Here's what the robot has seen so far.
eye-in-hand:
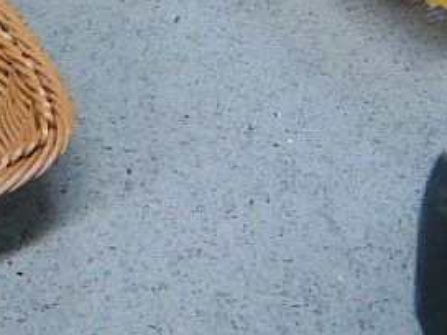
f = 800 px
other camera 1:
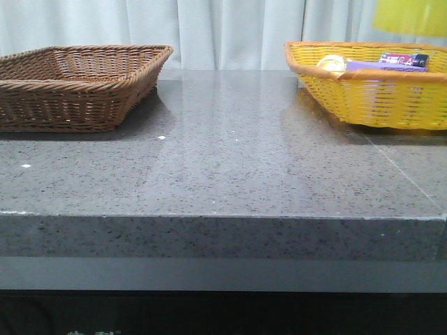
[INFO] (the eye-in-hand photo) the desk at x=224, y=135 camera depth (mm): 416
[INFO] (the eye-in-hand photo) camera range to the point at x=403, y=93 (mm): 443
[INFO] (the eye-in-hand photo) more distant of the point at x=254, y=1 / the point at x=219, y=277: point at x=254, y=1
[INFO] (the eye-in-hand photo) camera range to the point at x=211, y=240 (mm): 375
